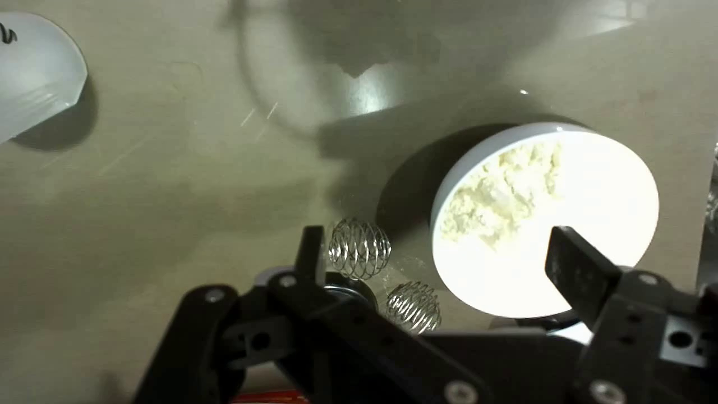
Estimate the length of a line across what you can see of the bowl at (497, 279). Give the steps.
Real size ≈ 16.3 cm
Opposite edges: (443, 281), (633, 152)
Size in the image = √((633 − 443)² + (281 − 152)²) = 230 px
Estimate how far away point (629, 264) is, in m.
0.33
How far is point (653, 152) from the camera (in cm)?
35.0
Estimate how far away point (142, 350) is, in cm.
46.4
